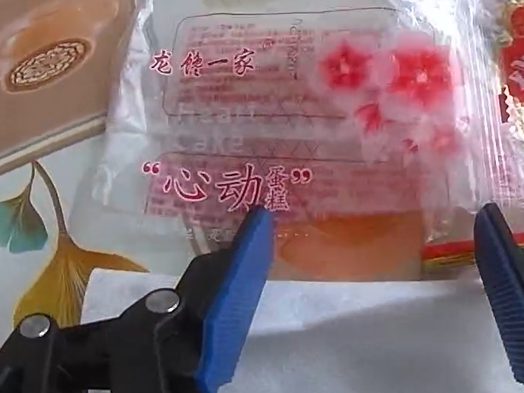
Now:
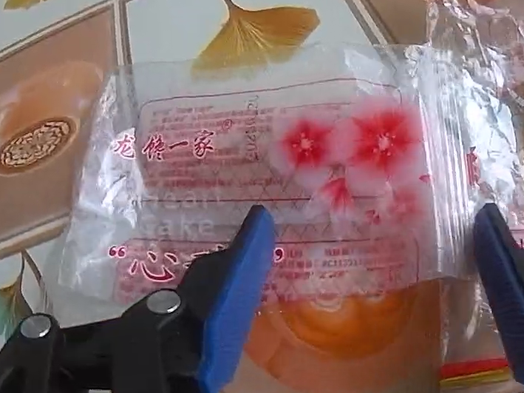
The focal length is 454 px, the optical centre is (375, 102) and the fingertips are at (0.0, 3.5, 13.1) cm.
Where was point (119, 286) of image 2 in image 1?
[151, 201]
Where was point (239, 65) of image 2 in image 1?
out of view
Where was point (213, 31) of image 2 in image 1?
out of view
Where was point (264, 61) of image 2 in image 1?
out of view
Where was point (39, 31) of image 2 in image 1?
out of view
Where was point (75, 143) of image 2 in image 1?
[91, 61]
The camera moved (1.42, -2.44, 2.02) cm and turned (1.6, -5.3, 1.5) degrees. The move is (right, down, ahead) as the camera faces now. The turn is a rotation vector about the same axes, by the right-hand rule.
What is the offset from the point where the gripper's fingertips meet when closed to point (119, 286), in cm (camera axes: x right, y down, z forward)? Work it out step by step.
Match in image 1: (151, 201)
Lens distortion: too large to triangulate
Depth by eye: about 11.6 cm
Right of the camera: about -7.9 cm
Down from the camera: about 5.7 cm
Offset = (right, down, depth) - fingertips = (-7.9, 5.7, 11.6) - (0.0, 3.5, 13.1) = (-7.9, 2.2, -1.5) cm
Would closing now pinch that exact spot? no
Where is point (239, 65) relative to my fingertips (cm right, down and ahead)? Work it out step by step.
Match in image 1: out of view, so can't triangulate
Depth by eye: about 16.0 cm
Right of the camera = (x - centre x) * depth / focal length = (239 - 375) * 16.0 / 454 = -4.8 cm
Down from the camera = (y - centre y) * depth / focal length = (65 - 102) * 16.0 / 454 = -1.3 cm
Offset = (right, down, depth) - fingertips = (-4.8, -1.3, 16.0) - (0.0, 3.5, 13.1) = (-4.8, -4.8, 2.9) cm
Would closing now pinch that exact spot? no
